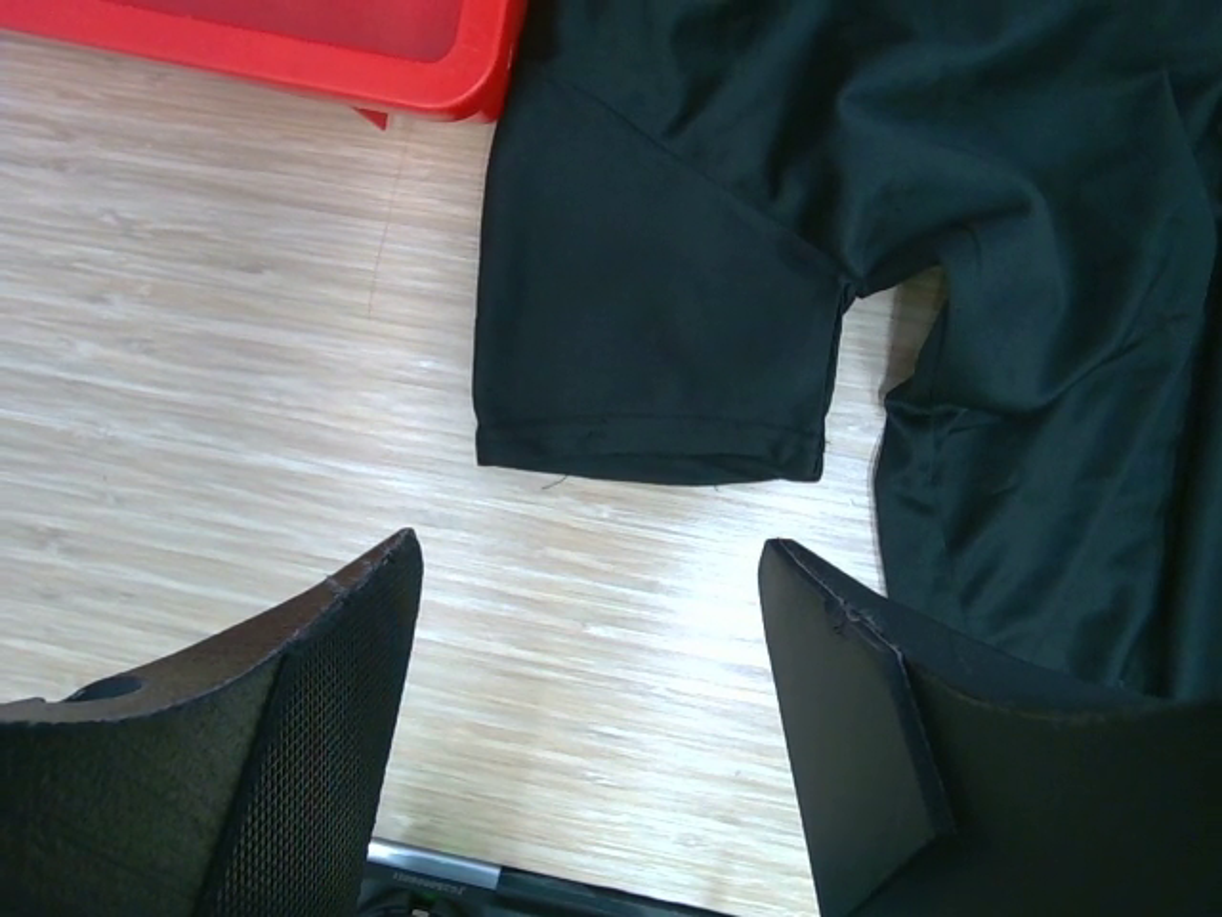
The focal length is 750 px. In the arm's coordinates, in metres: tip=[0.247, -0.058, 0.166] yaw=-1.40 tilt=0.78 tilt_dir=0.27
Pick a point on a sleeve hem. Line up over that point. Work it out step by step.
Sleeve hem: at (650, 453)
Going straight down, the gripper lands at: (635, 469)
Offset right in the image ≈ 0.005 m
Offset up in the image ≈ 0.006 m
Image right, in the arm's axes = (cos(yaw), sin(yaw)) = (cos(-1.40), sin(-1.40)) = (0.170, -0.985)
Image up, in the arm's axes = (-sin(yaw), cos(yaw)) = (0.985, 0.170)
Move = offset right × image right + offset up × image up = 0.005 × (0.170, -0.985) + 0.006 × (0.985, 0.170) = (0.007, -0.004) m
Goal = tip + move = (0.247, -0.058) + (0.007, -0.004) = (0.254, -0.062) m
Distance to move = √(0.007² + (-0.004)²) = 0.008 m
Already lined up (within 0.02 m)? 0.008 < 0.02, so yes
